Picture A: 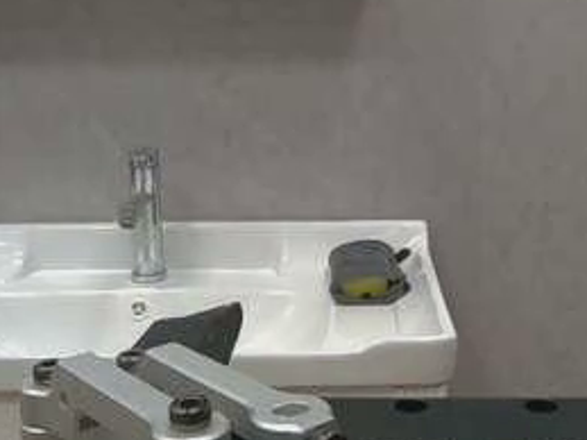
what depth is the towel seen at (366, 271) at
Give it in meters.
1.19
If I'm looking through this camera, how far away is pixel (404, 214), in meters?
1.37
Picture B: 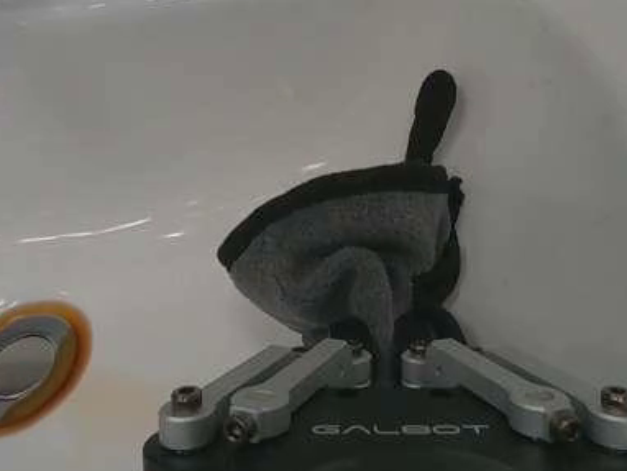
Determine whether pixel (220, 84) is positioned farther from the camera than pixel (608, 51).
yes
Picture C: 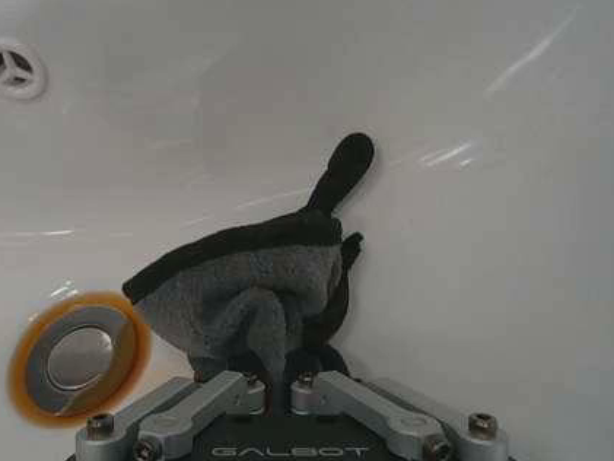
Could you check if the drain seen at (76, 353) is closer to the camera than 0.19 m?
no
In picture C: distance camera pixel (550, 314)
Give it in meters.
0.23
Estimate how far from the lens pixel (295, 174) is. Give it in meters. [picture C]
0.26
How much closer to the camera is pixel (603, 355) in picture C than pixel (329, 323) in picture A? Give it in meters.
0.92
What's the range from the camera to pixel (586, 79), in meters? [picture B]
0.19
